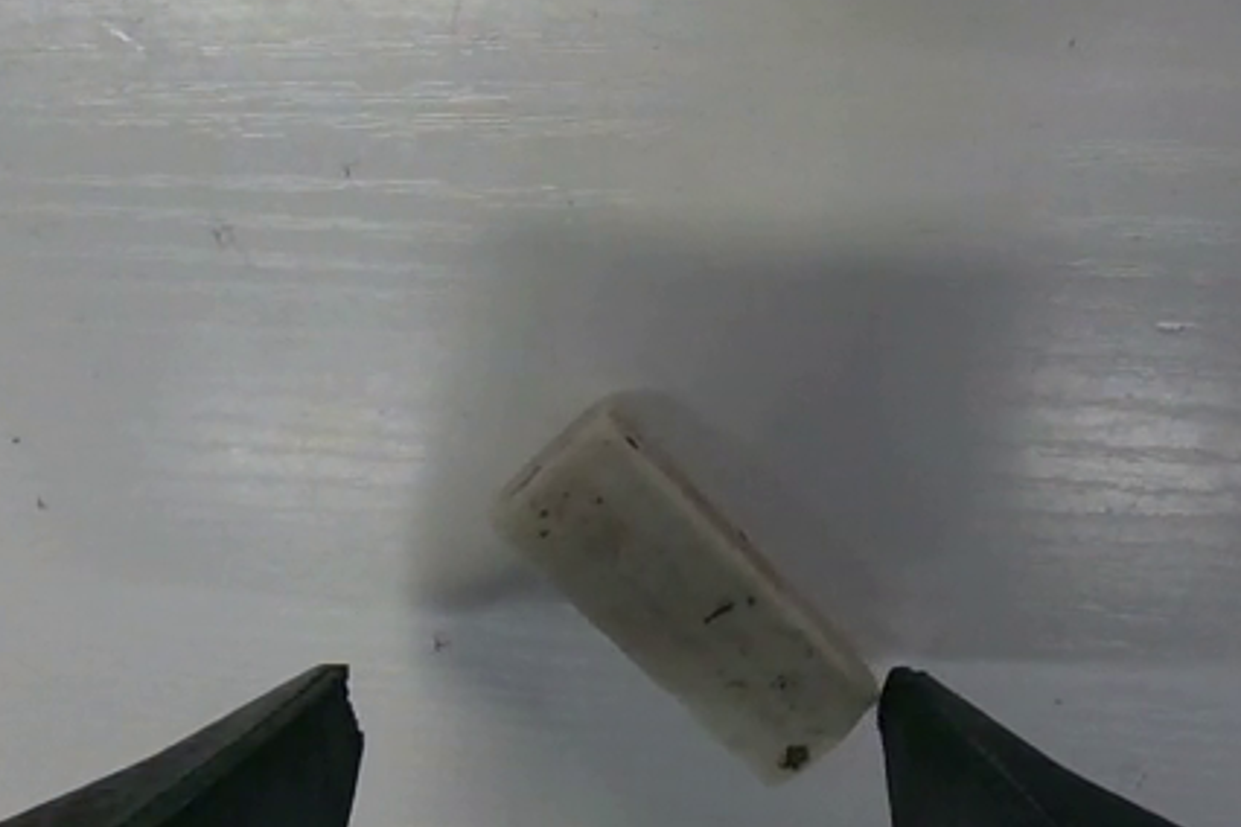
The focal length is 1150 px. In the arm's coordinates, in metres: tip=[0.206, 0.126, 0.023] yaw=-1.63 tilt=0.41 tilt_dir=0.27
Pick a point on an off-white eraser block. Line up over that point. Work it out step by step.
Off-white eraser block: at (671, 580)
Spot straight below the gripper: (631, 645)
Gap right in the image ≈ 0.007 m
Gap up in the image ≈ 0.016 m
Image right, in the arm's axes = (cos(yaw), sin(yaw)) = (cos(-1.63), sin(-1.63)) = (-0.059, -0.998)
Image up, in the arm's axes = (-sin(yaw), cos(yaw)) = (0.998, -0.059)
Move = gap right × image right + gap up × image up = 0.007 × (-0.059, -0.998) + 0.016 × (0.998, -0.059) = (0.016, -0.008) m
New position = tip + move = (0.206, 0.126) + (0.016, -0.008) = (0.222, 0.118) m
Distance to move = √(0.016² + (-0.008)²) = 0.018 m
Lined up before moving (within 0.02 m)? 0.018 < 0.02, so yes
